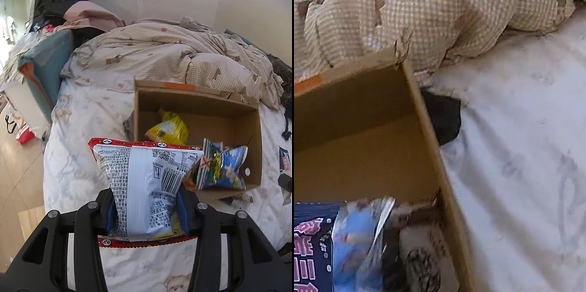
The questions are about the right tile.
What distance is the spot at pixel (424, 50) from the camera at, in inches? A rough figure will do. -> 17 in
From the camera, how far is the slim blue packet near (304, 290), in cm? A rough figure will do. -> 9 cm
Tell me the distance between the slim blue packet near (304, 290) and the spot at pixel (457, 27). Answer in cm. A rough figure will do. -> 39 cm
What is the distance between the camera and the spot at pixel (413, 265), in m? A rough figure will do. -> 0.28 m
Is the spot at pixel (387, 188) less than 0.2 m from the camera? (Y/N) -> N
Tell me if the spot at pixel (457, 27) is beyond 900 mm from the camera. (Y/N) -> N
